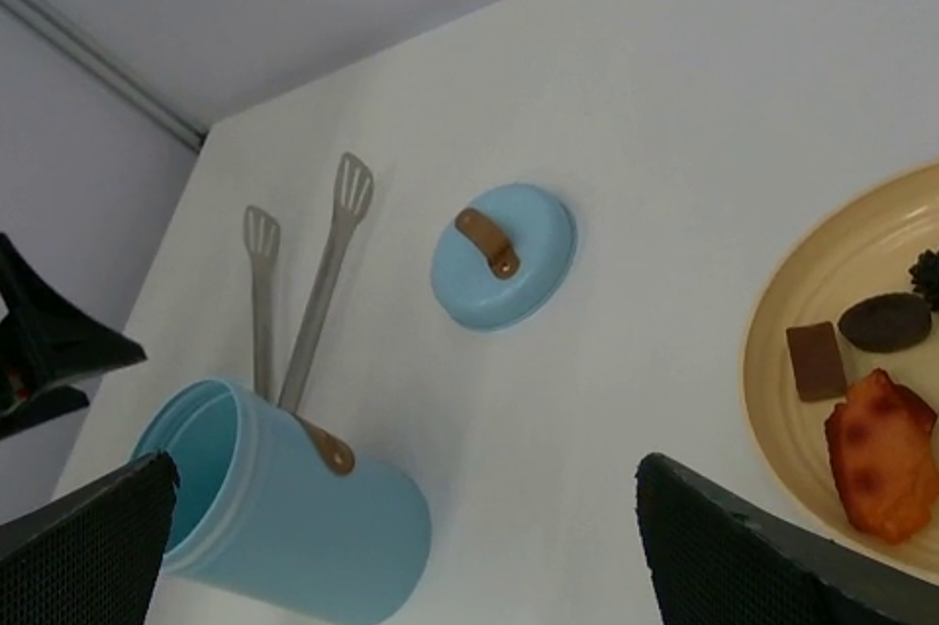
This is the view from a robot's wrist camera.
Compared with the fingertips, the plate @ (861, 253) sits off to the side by 22.1 centimeters to the right.
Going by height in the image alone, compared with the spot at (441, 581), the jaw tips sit higher.
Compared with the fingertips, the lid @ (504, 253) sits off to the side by 6.0 centimeters to the right.
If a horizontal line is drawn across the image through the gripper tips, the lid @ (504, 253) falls above it.
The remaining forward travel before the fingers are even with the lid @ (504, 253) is 29.4 centimeters.
